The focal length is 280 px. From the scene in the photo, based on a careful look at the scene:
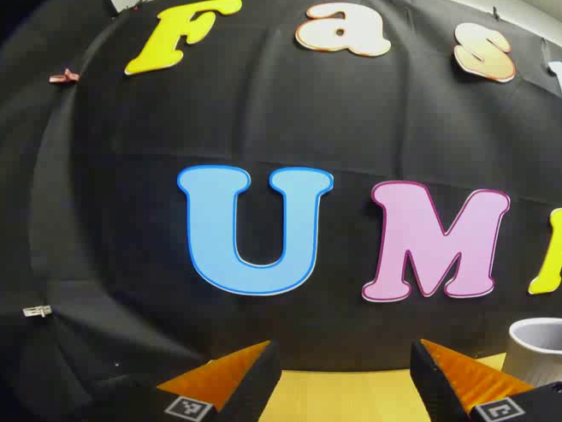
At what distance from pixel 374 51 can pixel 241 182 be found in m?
0.445

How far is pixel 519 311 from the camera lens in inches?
19.16

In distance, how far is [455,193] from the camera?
0.483 meters

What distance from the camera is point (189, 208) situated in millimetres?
554

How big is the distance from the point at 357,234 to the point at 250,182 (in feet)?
0.796

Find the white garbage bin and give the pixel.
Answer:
(552, 348)

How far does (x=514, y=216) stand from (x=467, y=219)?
0.151 meters

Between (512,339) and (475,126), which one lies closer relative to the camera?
(512,339)

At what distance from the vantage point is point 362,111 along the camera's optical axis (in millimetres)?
507

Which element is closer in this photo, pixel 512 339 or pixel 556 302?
pixel 512 339

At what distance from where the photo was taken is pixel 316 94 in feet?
1.729

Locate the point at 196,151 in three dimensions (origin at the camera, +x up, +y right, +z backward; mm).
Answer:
(142, -185, -553)

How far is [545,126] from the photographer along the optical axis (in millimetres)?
422

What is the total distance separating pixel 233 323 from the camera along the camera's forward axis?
0.570m

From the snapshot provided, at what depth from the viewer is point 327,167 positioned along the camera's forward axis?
0.514 m

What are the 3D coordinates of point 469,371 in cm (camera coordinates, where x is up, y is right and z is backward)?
(-8.0, 7.6, -7.7)

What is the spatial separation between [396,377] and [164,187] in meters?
0.797

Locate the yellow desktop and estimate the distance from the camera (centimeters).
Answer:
[348, 421], 41.9 centimeters
